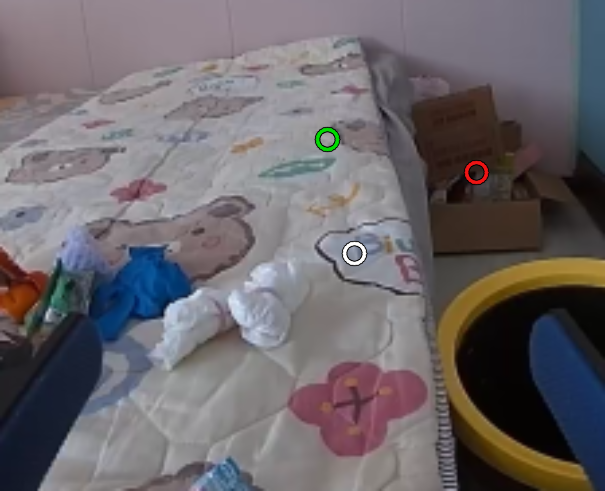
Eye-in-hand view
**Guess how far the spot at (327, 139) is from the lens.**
83.5 cm

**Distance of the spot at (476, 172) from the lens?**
167.4 cm

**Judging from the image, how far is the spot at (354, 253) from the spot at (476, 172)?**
130.1 cm

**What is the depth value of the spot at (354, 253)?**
50.7 cm

